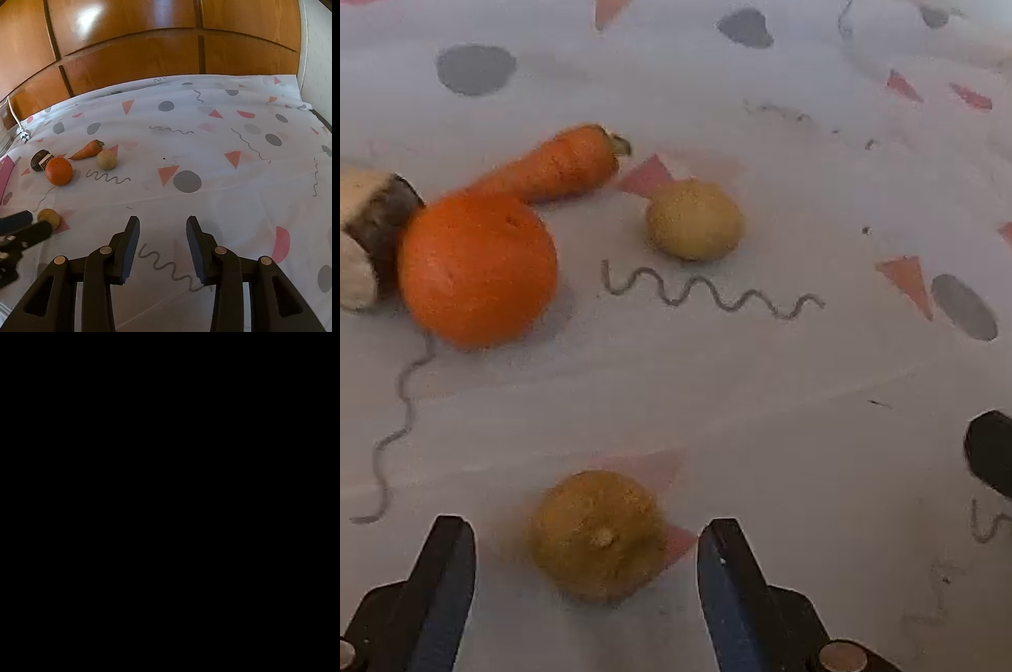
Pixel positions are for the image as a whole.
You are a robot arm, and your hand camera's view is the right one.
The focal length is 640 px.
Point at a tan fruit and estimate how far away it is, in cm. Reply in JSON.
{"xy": [597, 535], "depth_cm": 11.5}
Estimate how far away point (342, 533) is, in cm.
12.7
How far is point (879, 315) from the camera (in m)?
0.19
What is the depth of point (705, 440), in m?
0.15
